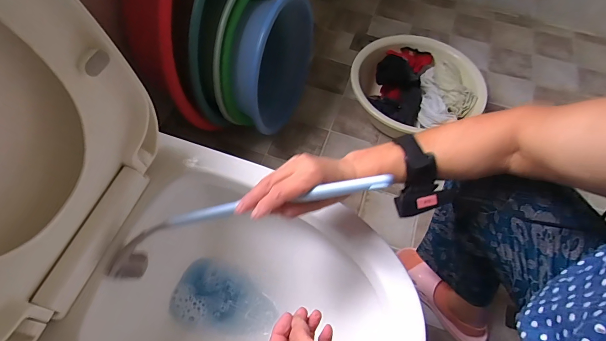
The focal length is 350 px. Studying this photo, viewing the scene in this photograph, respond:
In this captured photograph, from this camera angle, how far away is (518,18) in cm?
136.8

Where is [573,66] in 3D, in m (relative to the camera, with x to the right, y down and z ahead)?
(0.956, -0.367, 1.243)

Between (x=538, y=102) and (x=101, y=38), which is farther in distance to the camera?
(x=538, y=102)

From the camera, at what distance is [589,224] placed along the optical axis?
45.4 cm

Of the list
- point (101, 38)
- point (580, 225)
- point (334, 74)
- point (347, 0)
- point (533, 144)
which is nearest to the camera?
point (533, 144)

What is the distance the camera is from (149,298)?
2.199 feet

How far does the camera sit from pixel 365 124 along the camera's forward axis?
1089 mm

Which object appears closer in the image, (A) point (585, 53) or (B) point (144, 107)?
(B) point (144, 107)

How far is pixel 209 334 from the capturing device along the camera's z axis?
0.57 m

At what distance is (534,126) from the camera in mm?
367

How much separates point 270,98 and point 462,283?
62.1cm

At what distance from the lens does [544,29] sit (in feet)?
4.43

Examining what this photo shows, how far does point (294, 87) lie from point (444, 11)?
803 mm

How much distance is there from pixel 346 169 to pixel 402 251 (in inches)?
20.50

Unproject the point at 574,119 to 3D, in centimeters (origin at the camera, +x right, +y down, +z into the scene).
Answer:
(25.5, -4.7, 33.0)

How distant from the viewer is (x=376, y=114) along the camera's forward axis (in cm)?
95.4

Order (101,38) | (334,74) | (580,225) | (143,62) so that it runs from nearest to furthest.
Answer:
(101,38), (580,225), (143,62), (334,74)

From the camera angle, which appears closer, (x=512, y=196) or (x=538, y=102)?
(x=512, y=196)

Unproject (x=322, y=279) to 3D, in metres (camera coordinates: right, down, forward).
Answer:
(0.033, 0.180, 0.585)

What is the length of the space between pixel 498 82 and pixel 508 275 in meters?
0.91

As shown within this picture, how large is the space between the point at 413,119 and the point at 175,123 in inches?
27.60

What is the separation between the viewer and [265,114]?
3.055ft

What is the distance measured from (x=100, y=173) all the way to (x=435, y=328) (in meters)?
0.74
